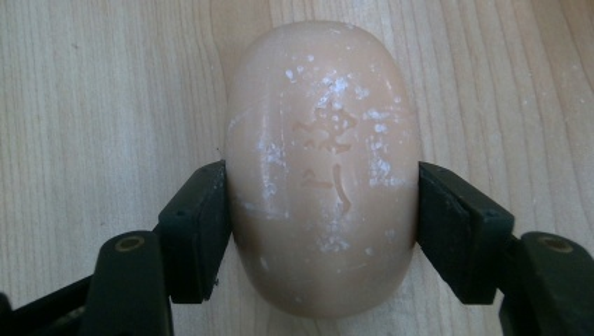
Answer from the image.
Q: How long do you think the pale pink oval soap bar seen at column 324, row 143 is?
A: It comes to about 3.0 in.
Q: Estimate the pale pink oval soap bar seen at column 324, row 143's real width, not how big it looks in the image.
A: About 1.9 in across.
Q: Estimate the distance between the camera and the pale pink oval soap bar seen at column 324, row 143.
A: Close to 2.9 in.
